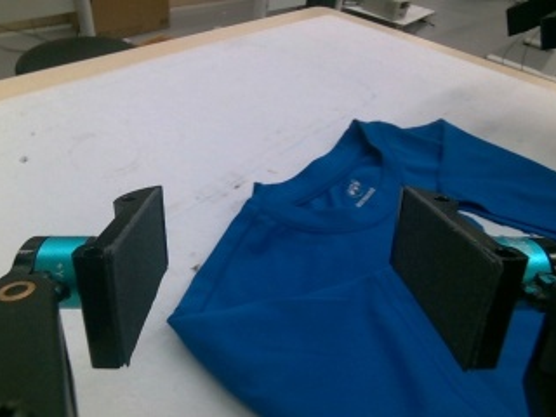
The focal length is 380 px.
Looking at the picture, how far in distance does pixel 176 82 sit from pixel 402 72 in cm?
26.8

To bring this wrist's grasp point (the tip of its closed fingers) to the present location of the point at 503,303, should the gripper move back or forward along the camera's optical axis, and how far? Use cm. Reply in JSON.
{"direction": "back", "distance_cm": 3.6}

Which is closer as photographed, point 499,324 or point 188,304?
point 499,324

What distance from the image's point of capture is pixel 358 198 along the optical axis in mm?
268

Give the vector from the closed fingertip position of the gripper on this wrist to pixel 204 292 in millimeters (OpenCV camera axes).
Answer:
(-38, 41, 77)

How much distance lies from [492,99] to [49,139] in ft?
1.460

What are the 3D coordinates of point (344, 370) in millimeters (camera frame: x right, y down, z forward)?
(29, 72, 169)

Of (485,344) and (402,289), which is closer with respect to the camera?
(485,344)

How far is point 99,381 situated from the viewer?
0.154 m

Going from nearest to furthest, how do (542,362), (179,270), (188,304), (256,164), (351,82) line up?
(542,362) < (188,304) < (179,270) < (256,164) < (351,82)

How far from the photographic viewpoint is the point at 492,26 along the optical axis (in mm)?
3075

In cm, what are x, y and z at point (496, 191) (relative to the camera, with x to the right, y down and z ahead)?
(16.4, -1.3, 29.8)

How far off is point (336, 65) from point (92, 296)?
434 mm

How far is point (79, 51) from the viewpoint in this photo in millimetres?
919

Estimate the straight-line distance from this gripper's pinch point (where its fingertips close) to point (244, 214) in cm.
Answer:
11.4

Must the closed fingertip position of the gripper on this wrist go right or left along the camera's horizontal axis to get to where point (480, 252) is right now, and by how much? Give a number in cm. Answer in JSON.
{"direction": "right", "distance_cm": 4.0}

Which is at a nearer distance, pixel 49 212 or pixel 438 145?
pixel 49 212

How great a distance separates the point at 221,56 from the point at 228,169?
0.211m

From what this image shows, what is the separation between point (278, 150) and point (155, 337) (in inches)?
6.97

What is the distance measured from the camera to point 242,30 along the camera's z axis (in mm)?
499

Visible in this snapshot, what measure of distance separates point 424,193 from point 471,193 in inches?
8.38

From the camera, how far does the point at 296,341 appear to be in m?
0.175

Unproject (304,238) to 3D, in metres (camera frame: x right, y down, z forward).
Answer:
(0.016, 0.018, 0.229)

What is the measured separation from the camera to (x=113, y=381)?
0.508 ft

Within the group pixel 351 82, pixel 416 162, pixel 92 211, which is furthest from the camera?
pixel 351 82

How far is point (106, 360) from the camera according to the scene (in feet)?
0.248

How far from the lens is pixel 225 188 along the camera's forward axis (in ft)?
0.848
